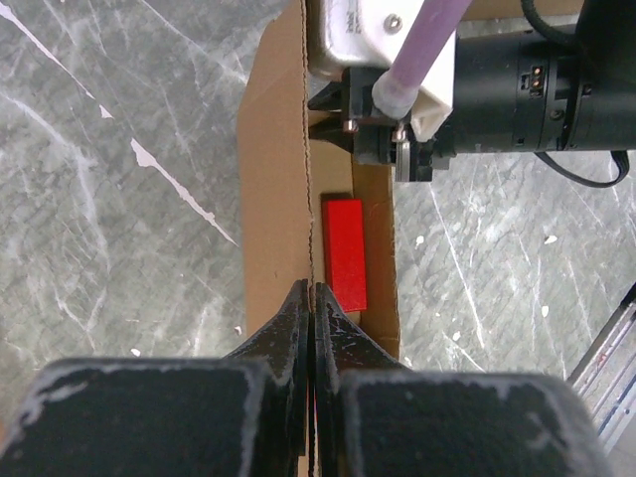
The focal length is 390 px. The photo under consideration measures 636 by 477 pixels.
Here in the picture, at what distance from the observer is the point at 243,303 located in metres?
0.291

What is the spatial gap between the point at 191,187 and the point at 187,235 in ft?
0.113

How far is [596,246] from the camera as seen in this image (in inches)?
15.96

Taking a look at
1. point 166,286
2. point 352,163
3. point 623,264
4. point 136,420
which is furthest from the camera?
point 623,264

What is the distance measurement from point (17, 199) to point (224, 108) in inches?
5.81

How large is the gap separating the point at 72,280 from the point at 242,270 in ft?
0.370

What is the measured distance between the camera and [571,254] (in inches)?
15.53

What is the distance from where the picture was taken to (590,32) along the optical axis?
13.7 cm

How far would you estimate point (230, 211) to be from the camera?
11.34 inches

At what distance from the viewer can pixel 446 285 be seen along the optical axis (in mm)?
347

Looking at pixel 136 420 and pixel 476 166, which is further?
pixel 476 166

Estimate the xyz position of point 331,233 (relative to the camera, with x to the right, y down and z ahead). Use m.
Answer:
(0.011, -0.006, 0.297)

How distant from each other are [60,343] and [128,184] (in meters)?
0.114

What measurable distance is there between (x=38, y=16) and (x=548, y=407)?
33.5 cm

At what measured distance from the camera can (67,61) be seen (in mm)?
255

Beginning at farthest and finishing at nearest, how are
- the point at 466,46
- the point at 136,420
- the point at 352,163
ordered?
1. the point at 352,163
2. the point at 466,46
3. the point at 136,420

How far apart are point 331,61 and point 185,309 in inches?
8.52

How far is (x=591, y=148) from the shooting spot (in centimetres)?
17.8

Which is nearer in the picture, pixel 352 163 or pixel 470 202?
pixel 352 163

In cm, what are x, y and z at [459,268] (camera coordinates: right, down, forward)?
(12.9, 2.5, 35.1)

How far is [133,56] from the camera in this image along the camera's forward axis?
267 mm

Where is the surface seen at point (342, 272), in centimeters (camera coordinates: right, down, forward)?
(2.0, 2.4, 30.1)

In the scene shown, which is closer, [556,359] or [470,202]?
[470,202]
